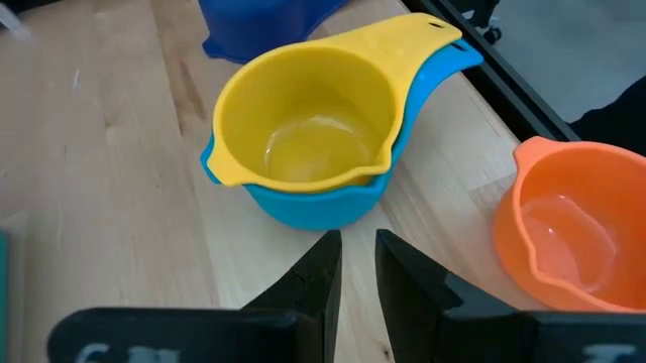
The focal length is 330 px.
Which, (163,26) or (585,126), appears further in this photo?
(585,126)

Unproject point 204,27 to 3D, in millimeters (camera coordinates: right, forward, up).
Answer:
(-96, 256, 124)

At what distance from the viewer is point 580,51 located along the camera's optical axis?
1.303 meters

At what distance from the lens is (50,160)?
8.03 inches

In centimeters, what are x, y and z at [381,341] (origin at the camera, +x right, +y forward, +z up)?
(2.5, 14.6, -7.0)

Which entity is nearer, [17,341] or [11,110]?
[17,341]

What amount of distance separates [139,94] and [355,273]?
0.191m

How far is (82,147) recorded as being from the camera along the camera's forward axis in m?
0.208

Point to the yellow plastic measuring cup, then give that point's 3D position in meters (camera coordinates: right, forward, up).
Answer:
(307,115), at (-0.010, 0.185, 0.039)

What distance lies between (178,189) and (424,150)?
14.6 centimetres

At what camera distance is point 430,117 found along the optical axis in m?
0.204

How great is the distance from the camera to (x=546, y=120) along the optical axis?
0.197 meters

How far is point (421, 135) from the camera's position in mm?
198

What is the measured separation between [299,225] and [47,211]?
0.498 ft

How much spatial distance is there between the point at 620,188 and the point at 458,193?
2.68 inches

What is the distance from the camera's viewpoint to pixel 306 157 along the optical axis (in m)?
0.183

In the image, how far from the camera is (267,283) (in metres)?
0.161

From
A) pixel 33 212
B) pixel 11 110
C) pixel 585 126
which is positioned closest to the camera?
pixel 33 212
